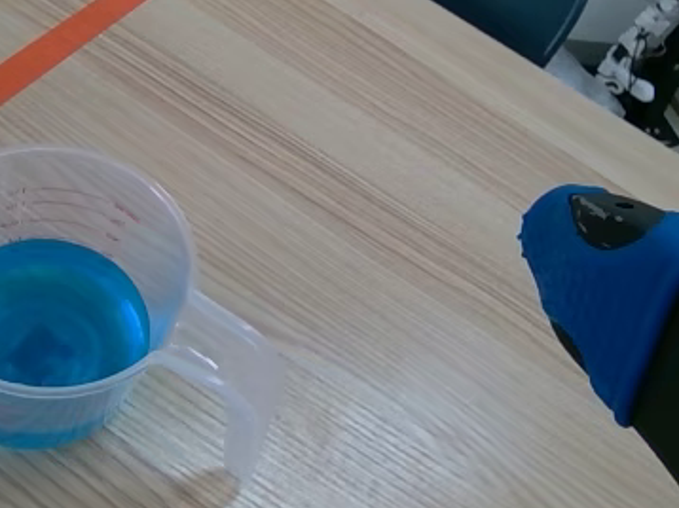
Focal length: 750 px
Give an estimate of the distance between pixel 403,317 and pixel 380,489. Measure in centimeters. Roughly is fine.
9 cm
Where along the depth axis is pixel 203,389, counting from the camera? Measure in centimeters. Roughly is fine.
32 cm
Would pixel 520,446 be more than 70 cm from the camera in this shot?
Nope
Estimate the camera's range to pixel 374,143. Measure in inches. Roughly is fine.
17 in
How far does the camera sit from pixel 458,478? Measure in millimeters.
341 mm
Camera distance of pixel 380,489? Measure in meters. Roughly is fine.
0.32 m
